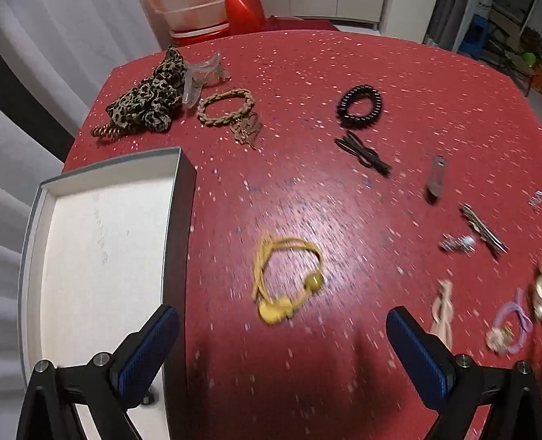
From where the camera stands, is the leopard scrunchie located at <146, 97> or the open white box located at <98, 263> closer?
open white box
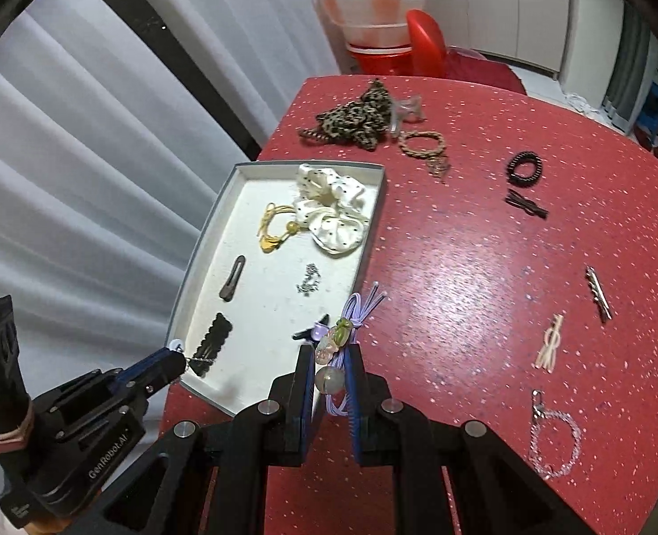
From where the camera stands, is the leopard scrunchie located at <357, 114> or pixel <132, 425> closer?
pixel <132, 425>
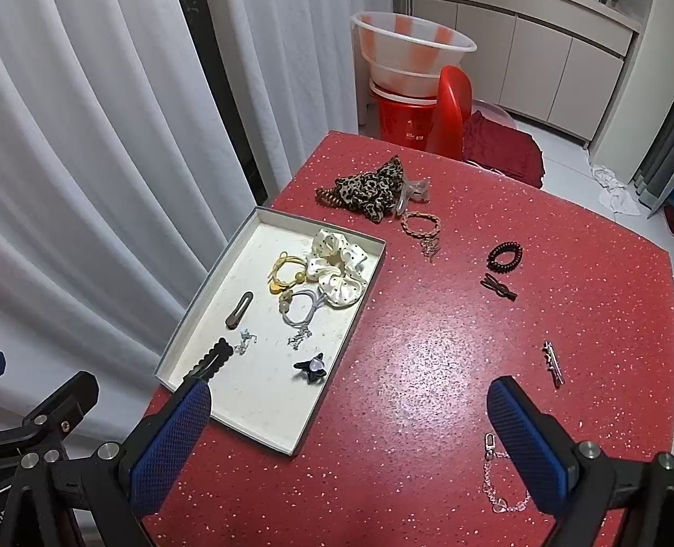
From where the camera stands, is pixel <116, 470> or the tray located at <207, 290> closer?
pixel <116, 470>
